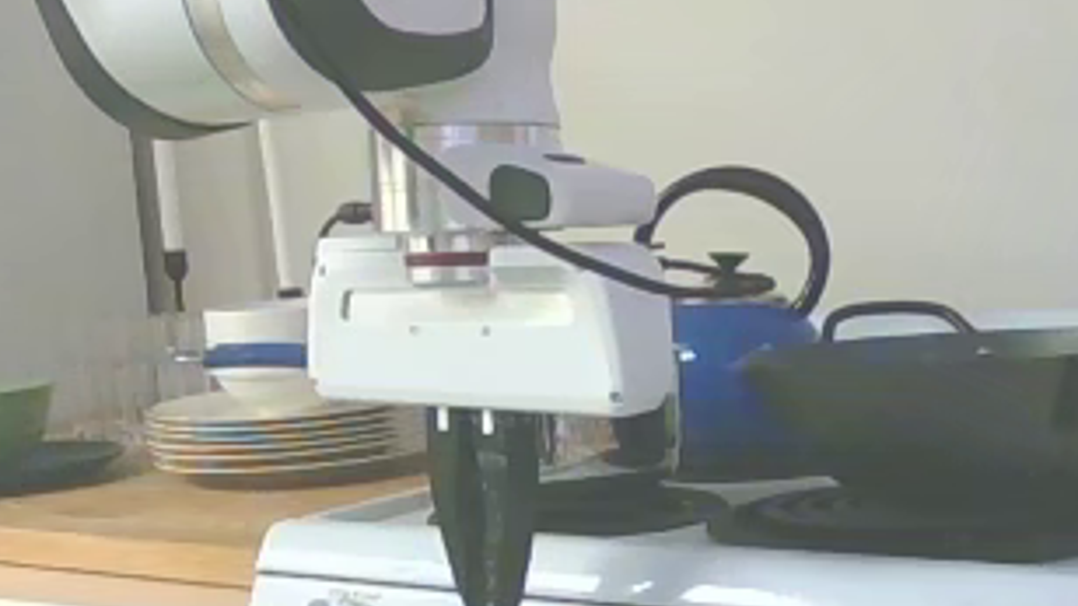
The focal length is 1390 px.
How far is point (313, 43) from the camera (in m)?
0.510
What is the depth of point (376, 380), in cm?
65.9
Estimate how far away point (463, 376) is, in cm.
62.6
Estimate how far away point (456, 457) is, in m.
0.644
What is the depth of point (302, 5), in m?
0.503
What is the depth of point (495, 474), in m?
0.632
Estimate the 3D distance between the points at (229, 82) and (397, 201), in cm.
8.8
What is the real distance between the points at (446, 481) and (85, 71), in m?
0.232
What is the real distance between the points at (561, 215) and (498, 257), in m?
0.042
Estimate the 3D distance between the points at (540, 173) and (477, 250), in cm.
5.3
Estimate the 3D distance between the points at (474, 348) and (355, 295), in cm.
8.2
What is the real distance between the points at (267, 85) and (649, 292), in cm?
17.2
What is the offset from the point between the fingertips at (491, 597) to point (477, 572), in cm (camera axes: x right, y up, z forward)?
-0.5, 1.3, -1.2
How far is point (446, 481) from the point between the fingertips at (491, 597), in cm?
5.9
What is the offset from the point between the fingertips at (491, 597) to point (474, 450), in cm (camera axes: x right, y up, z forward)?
-0.5, 7.0, -2.0
